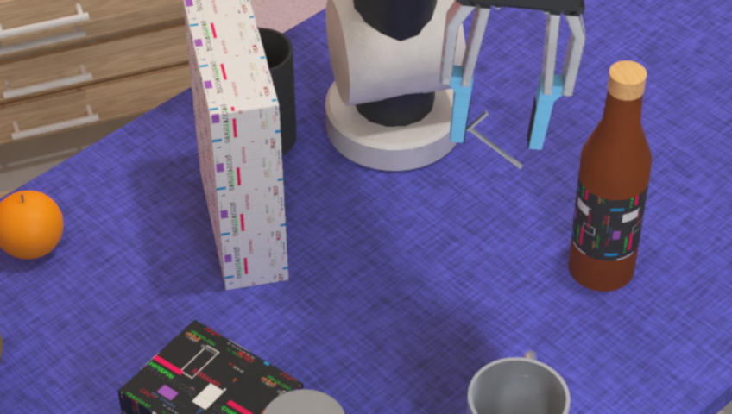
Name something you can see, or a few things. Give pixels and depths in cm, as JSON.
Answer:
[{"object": "box", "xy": [237, 141], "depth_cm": 140.3}, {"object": "hex key", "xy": [470, 128], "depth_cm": 128.2}]

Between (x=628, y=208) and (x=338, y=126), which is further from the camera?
(x=338, y=126)

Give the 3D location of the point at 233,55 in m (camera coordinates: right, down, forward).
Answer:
(-0.111, -0.127, 1.429)

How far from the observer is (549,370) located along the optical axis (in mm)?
1318

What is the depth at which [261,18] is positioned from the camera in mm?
3192

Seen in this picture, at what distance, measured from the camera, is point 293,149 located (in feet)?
5.432

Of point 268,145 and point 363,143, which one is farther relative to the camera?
point 363,143

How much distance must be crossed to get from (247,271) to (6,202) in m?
0.225

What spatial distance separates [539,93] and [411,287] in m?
0.327

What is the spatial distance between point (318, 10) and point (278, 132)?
5.996 feet

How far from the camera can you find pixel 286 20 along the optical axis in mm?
3188

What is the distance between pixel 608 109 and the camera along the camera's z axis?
1.400 meters

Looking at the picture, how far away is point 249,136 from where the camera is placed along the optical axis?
1.402 metres

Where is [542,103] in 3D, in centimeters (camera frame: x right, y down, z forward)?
(13.0, -7.7, 125.8)

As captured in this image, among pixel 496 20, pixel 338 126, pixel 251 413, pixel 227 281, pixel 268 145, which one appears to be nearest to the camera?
pixel 251 413

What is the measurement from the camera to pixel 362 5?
1.543 meters

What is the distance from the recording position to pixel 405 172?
1.633m

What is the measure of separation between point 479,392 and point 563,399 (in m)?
0.066
